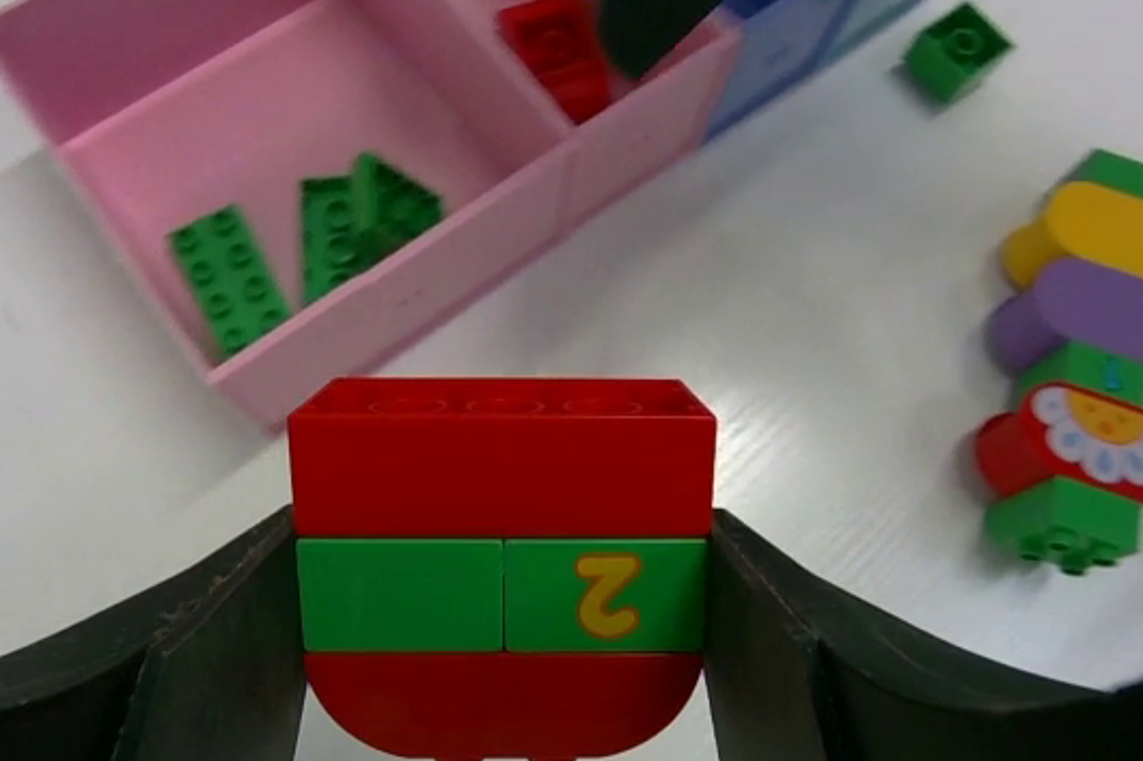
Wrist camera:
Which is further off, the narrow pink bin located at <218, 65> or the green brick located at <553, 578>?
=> the narrow pink bin
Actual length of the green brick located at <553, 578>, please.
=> 3.0 cm
